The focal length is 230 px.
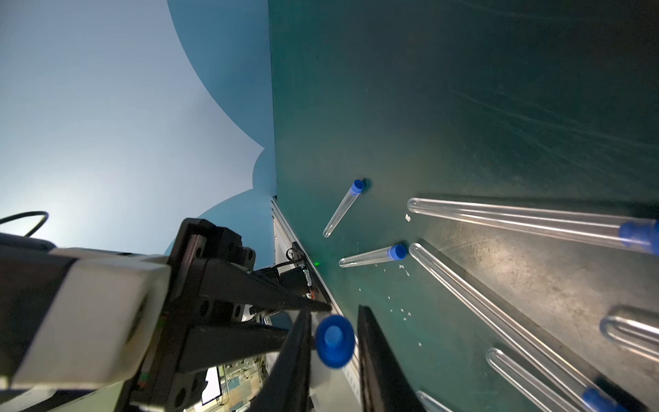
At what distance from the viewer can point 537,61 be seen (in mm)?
140

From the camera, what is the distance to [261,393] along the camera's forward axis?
0.06m

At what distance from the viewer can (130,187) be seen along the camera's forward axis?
0.59m

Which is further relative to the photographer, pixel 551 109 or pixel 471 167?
pixel 471 167

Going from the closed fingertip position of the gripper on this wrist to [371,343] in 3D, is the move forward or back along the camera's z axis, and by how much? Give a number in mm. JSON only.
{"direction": "back", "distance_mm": 18}

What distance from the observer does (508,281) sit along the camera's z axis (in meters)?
0.17

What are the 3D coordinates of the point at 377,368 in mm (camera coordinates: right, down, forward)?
(14, 49, 69)

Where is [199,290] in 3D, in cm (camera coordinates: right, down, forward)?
(-7.6, 5.3, 13.4)

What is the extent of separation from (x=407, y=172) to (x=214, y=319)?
205mm

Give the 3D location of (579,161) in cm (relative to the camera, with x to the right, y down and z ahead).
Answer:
(14.2, -1.6, 13.1)

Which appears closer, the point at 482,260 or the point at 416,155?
the point at 482,260

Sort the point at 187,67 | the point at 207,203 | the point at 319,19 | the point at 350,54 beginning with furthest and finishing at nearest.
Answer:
the point at 207,203
the point at 187,67
the point at 319,19
the point at 350,54

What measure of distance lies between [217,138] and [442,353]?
0.63 m

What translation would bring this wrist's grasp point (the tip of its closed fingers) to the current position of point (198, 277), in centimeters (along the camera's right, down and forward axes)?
(-8.2, -0.5, 4.1)

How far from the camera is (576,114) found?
0.423 ft

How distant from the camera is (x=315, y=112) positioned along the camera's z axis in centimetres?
39.9

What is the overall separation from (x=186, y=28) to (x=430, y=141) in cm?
56.1

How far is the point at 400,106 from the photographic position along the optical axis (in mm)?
236

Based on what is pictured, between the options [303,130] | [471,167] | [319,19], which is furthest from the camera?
[303,130]

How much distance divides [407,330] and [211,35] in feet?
2.10

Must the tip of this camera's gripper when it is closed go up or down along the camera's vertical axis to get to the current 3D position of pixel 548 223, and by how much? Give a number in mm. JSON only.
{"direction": "up", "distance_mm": 32}

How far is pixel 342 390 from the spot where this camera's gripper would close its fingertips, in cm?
52.2

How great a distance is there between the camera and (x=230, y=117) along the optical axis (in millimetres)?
604

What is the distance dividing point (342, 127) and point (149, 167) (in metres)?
0.54

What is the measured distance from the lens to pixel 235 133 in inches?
24.75

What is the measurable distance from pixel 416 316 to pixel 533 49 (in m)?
0.25

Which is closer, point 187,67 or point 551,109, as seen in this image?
point 551,109
